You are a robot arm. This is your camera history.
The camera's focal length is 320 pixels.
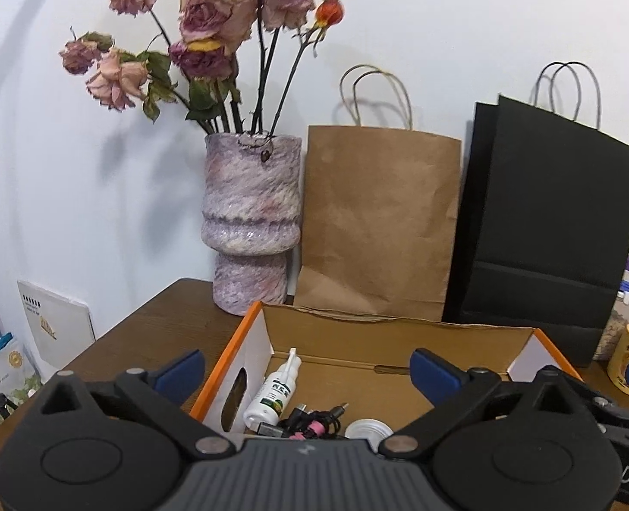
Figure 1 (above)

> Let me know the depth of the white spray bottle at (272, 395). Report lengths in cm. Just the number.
26
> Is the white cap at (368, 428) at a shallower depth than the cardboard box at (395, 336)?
yes
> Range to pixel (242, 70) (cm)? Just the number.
44
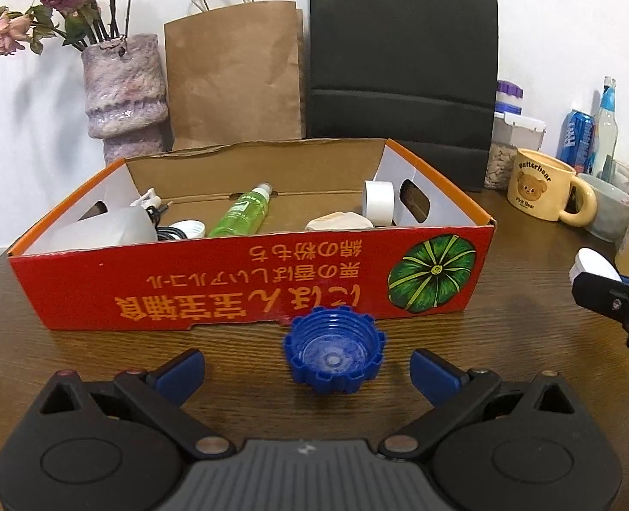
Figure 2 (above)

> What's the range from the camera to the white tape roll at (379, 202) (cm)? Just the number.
29
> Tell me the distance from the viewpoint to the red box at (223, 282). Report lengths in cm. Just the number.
18
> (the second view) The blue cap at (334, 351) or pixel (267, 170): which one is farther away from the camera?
pixel (267, 170)
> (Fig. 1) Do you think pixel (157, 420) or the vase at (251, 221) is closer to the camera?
pixel (157, 420)
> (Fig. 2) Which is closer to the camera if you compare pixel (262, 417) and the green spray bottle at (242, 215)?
pixel (262, 417)
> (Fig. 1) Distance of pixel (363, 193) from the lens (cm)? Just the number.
41
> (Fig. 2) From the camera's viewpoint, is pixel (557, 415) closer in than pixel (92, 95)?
yes
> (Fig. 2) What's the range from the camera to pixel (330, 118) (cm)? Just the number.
39
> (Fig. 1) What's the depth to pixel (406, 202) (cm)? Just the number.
39
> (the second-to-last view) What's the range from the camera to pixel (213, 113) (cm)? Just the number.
36
